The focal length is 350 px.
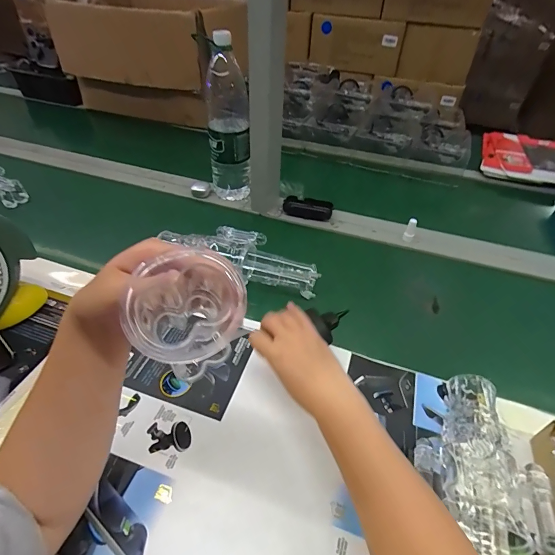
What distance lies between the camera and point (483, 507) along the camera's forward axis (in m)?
0.37

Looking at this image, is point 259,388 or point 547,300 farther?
point 547,300

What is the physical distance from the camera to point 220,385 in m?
0.48

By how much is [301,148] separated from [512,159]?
2.023ft

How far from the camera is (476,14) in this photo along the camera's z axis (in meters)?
1.41

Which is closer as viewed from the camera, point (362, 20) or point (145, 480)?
point (145, 480)

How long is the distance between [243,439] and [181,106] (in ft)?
3.46

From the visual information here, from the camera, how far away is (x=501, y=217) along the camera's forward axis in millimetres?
809

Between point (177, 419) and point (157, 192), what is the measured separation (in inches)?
24.82

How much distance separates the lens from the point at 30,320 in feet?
1.80

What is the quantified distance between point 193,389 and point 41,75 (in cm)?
138.2

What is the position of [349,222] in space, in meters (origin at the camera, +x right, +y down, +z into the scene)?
(0.156, -0.120, 0.761)

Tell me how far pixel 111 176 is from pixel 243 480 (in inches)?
32.39

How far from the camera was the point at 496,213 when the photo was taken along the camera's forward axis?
812 millimetres

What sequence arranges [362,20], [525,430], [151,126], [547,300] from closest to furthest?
[525,430] → [547,300] → [151,126] → [362,20]

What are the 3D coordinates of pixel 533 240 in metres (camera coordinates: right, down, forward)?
(0.582, -0.085, 0.798)

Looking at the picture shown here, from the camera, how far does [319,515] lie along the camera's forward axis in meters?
0.37

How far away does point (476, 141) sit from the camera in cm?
117.2

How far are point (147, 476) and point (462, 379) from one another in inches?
15.80

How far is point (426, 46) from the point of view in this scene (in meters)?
1.51

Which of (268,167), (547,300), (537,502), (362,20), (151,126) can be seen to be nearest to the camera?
(537,502)

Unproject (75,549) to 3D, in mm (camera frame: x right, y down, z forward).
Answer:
(-197, 265, 343)

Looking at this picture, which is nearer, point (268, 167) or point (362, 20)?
point (268, 167)
